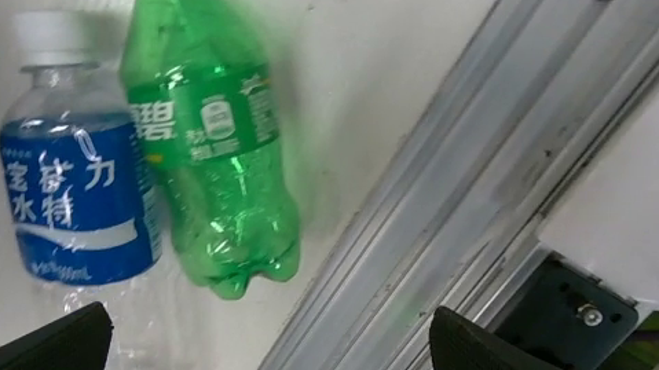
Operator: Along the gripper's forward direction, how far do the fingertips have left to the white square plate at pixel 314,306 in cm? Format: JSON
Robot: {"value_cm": null}
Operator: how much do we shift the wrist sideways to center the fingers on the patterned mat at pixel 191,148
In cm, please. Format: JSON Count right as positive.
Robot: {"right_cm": null}
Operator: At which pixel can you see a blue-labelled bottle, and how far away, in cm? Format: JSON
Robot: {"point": [77, 212], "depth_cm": 22.4}
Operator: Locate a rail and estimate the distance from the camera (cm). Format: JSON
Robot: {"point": [428, 233], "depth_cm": 31.4}
